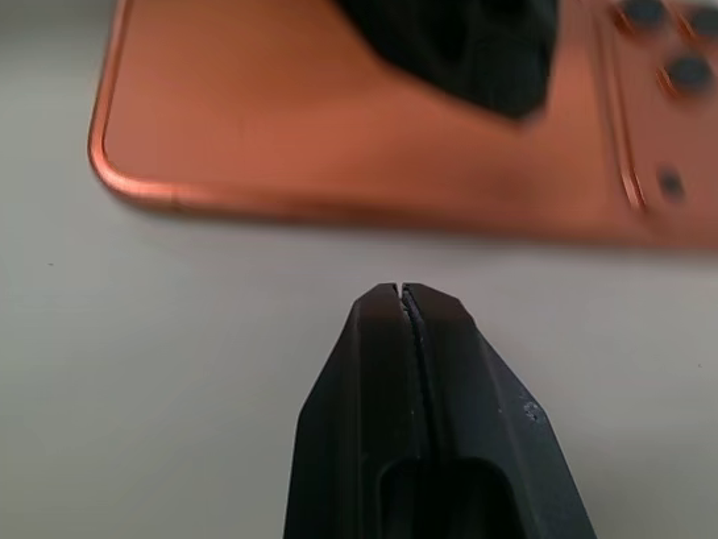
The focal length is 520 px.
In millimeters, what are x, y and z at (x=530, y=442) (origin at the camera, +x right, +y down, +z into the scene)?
(20, 20, 61)

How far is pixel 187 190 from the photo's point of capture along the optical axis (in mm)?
110

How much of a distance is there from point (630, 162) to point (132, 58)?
0.400 ft

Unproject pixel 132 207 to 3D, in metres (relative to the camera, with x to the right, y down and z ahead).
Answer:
(-0.049, -0.013, 0.111)

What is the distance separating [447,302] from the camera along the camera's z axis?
8.2cm

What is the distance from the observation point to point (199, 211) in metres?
0.11

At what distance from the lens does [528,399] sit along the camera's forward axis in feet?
0.22

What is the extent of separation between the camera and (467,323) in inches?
2.96

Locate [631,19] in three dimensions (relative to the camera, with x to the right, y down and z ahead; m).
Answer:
(0.077, -0.071, 0.145)

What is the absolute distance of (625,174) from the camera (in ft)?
0.42

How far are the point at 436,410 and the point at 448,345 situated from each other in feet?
0.04

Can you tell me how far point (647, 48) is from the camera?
14.3cm

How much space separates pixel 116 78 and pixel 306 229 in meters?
0.06

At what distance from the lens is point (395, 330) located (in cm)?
7.4

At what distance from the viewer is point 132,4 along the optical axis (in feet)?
0.39
